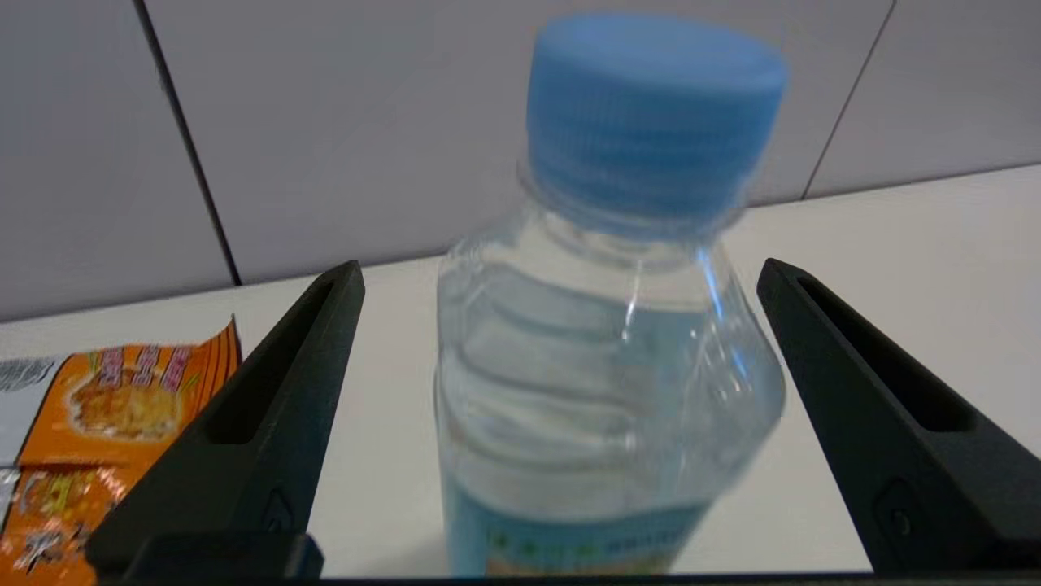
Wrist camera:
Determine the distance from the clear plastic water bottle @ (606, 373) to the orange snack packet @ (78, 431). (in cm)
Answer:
20.3 centimeters
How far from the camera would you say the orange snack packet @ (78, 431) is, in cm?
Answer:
16.7 centimeters
